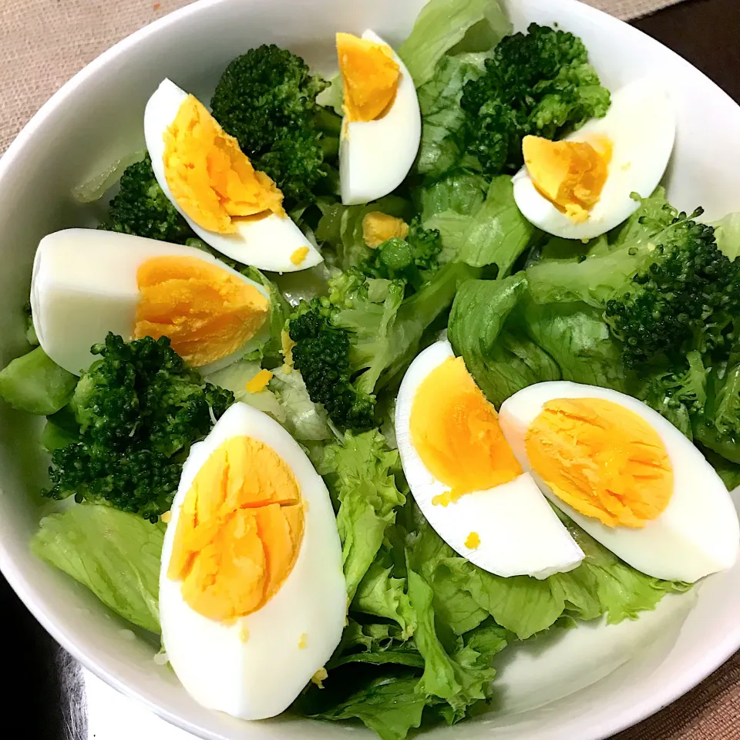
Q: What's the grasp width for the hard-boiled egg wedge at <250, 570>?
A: approximately 3.1 cm
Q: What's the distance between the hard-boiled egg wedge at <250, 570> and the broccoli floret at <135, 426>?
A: approximately 3.7 cm
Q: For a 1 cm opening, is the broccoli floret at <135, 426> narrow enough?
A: no
